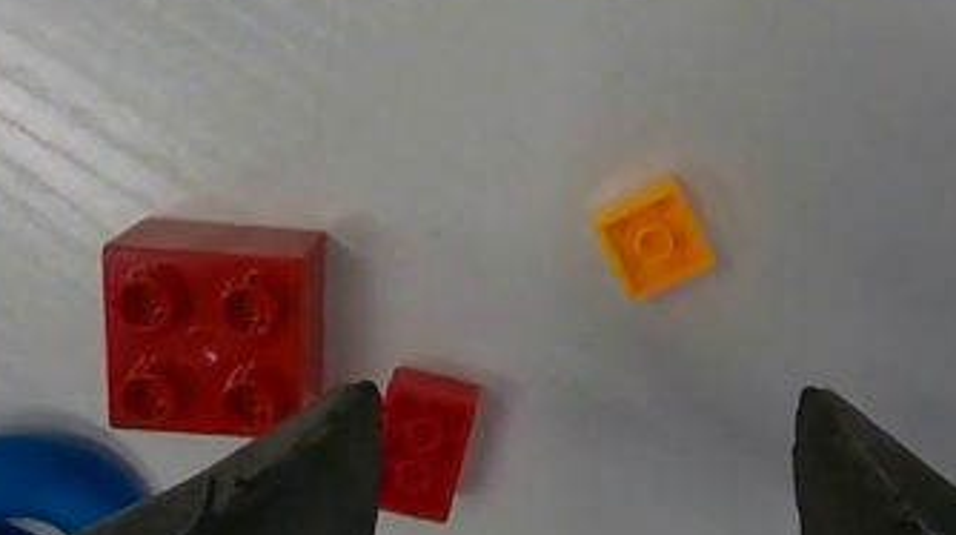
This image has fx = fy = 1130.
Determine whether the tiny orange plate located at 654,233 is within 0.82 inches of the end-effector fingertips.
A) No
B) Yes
A
